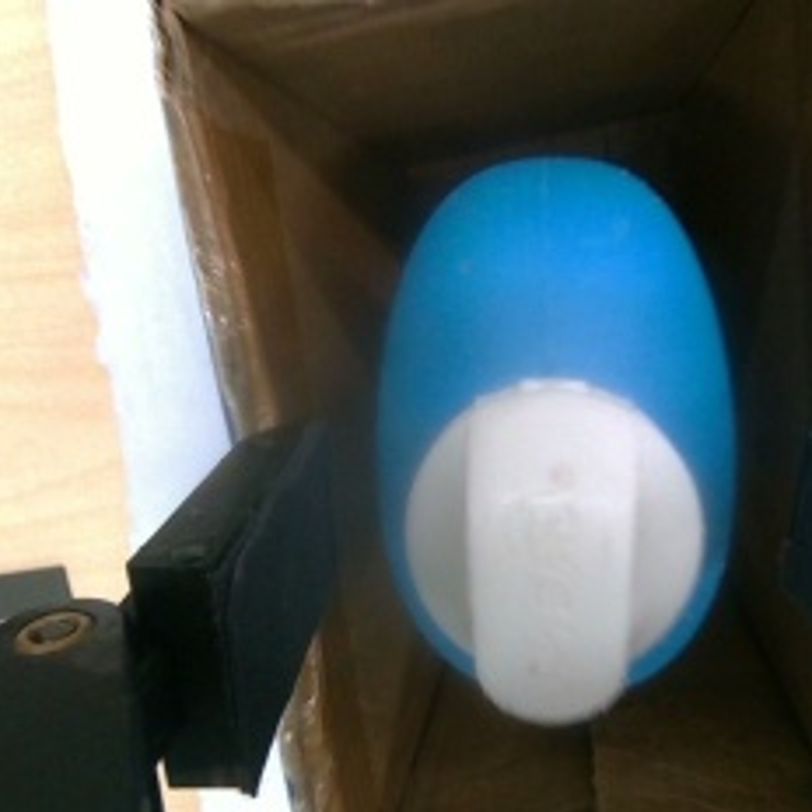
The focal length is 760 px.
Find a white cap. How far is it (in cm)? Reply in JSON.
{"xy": [554, 512], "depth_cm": 7.5}
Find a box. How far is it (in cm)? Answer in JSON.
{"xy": [344, 103], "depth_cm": 15.6}
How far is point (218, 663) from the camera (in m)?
0.07
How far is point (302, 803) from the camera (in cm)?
12.7
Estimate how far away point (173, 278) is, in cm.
28.3
